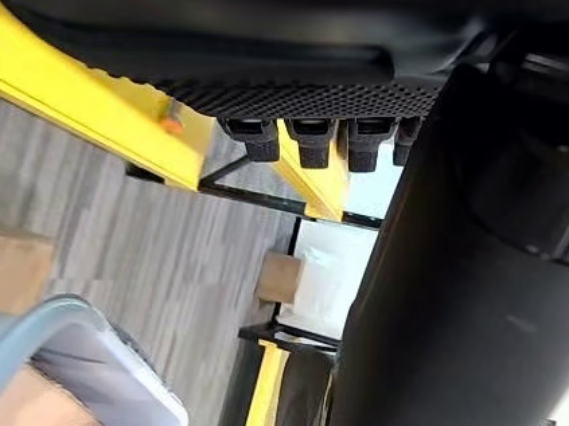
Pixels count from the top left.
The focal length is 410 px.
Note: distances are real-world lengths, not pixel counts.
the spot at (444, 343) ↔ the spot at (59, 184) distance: 94.1 cm
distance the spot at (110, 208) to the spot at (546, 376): 104.3 cm
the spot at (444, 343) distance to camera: 6.0 cm
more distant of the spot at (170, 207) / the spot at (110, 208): The spot at (170, 207)
